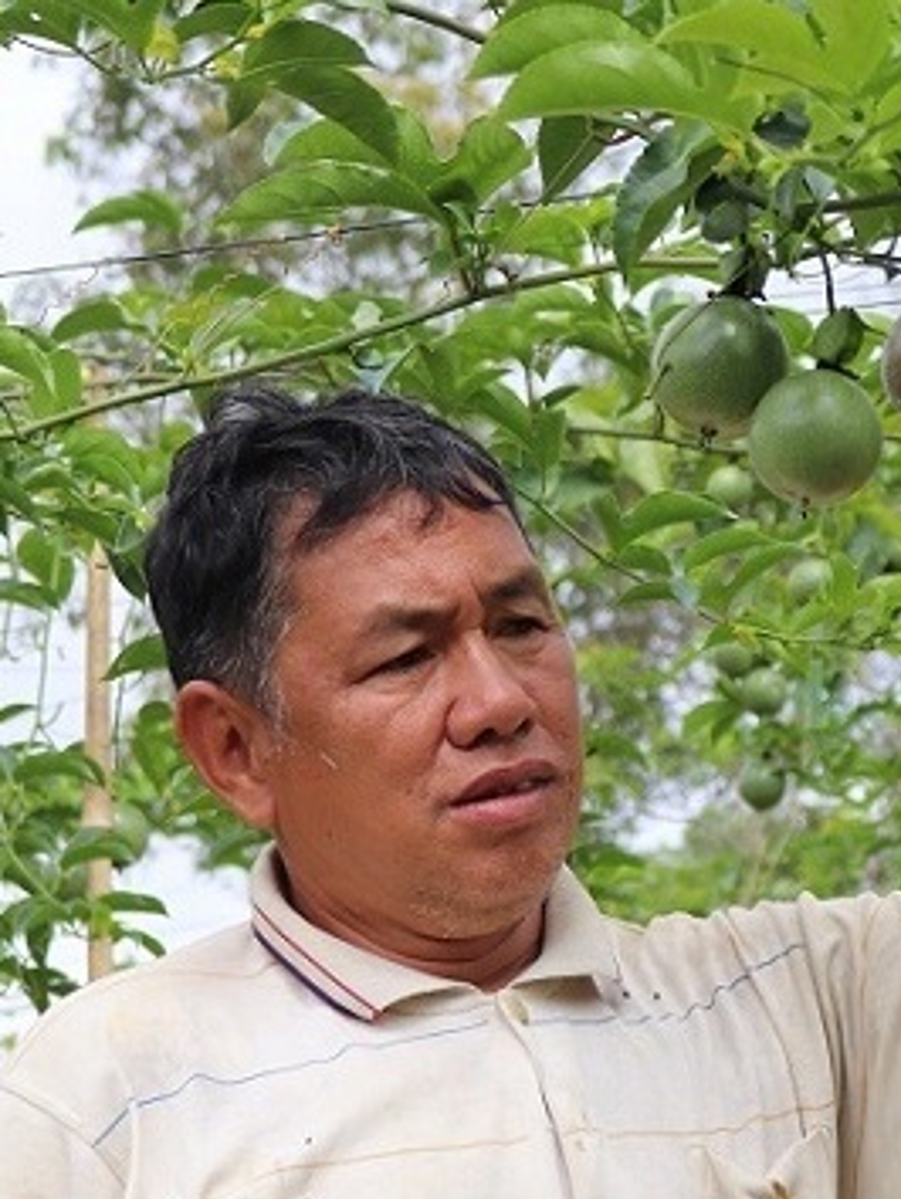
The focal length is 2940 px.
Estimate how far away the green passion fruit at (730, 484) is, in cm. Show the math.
Endpoints: (710, 473), (751, 499)
Actual span ~ 5.1 cm
Span in the image = sqrt((751 - 710)**2 + (499 - 473)**2) = 49 px
Distance = focal length * actual span / span in the image = 2940 * 5.1 / 49 = 306.0 cm
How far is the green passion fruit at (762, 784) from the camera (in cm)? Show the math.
Endpoints: (762, 762), (762, 813)
Actual span ~ 6.8 cm
Span in the image = 813 - 762 = 51 px
Distance = focal length * actual span / span in the image = 2940 * 6.8 / 51 = 392.0 cm
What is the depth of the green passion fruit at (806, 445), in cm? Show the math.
Endpoints: (745, 437), (883, 437)
Actual span ~ 7.2 cm
Span in the image = 883 - 745 = 138 px
Distance = focal length * actual span / span in the image = 2940 * 7.2 / 138 = 153.4 cm
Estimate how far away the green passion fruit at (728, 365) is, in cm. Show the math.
Endpoints: (724, 295), (724, 437)
Actual span ~ 7.6 cm
Span in the image = 437 - 295 = 142 px
Distance = focal length * actual span / span in the image = 2940 * 7.6 / 142 = 157.4 cm
